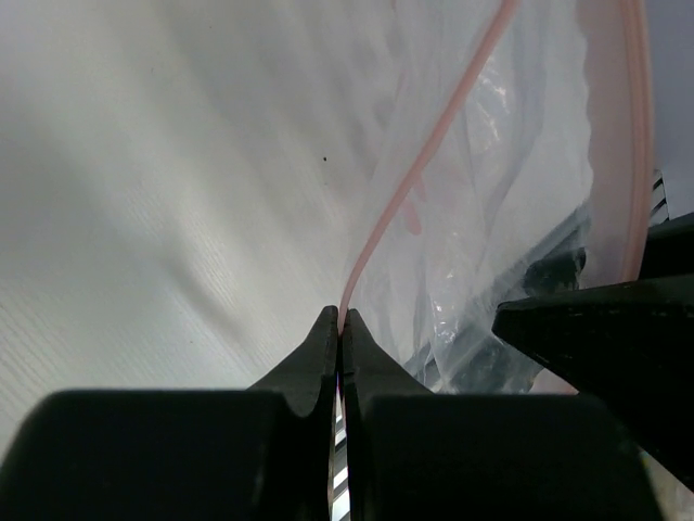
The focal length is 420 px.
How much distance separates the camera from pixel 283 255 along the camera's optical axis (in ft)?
1.024

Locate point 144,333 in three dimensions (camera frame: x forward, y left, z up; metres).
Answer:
(0.272, 0.132, -0.045)

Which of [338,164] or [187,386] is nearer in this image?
[187,386]

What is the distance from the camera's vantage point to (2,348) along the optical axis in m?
0.237

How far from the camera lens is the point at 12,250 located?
0.768ft

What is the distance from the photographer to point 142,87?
256 mm

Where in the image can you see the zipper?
(423, 163)

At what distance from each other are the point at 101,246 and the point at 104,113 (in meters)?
0.079

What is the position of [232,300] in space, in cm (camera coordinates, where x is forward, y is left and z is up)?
(29.7, 8.2, -2.5)

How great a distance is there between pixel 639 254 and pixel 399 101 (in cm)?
26.0

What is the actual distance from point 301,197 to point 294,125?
5.1 cm

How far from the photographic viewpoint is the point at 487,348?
41.7cm

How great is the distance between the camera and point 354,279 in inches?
13.27

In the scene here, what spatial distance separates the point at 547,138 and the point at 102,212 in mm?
414

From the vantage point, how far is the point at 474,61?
37.9cm

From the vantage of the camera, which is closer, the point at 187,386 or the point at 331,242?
the point at 187,386

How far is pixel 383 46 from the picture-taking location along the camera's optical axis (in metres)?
0.333

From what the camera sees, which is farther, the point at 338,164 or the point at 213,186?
the point at 338,164
